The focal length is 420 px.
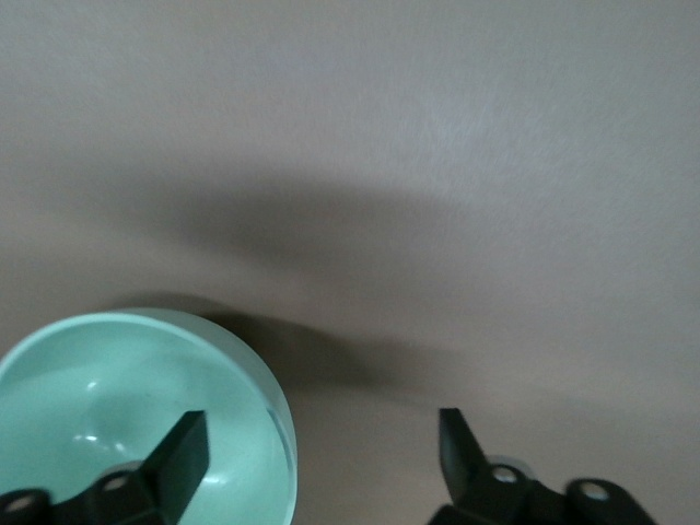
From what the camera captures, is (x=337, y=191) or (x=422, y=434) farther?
(x=422, y=434)

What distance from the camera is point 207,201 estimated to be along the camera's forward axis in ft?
0.66

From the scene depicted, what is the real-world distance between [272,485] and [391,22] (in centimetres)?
21.7

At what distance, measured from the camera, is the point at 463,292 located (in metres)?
0.20

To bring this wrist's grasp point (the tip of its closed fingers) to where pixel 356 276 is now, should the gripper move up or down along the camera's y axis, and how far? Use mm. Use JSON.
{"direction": "up", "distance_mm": 54}

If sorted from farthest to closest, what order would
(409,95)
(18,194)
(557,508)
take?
1. (18,194)
2. (409,95)
3. (557,508)

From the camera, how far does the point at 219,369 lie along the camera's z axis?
207mm

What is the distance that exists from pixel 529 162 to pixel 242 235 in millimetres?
136

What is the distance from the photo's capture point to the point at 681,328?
197 millimetres

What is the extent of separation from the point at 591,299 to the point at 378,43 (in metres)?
0.15

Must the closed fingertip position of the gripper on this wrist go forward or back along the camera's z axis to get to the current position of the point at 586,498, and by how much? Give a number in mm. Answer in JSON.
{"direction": "back", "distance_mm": 68}

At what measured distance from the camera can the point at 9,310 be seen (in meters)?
0.22

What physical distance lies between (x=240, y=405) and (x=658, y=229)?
0.21 meters

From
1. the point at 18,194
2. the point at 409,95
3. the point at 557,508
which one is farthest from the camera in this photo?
the point at 18,194

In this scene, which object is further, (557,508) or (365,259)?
(365,259)

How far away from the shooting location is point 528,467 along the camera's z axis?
218mm

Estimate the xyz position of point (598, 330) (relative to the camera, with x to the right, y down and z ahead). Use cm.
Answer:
(11.7, 3.2, 20.0)

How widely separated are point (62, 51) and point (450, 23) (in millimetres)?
174

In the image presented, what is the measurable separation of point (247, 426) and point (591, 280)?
7.10 inches

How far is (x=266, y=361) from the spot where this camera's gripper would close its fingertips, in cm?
6.2

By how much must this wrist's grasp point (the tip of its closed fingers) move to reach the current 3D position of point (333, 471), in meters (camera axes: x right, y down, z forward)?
(0.000, 0.051, 0.062)

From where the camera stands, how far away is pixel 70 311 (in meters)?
0.22

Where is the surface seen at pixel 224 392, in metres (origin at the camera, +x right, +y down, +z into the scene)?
(-0.064, 0.064, 0.210)

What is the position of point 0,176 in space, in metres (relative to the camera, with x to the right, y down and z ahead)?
(-0.172, -0.043, 0.205)

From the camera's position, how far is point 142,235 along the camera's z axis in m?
0.21

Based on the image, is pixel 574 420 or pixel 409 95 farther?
pixel 574 420

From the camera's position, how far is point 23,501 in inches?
3.83
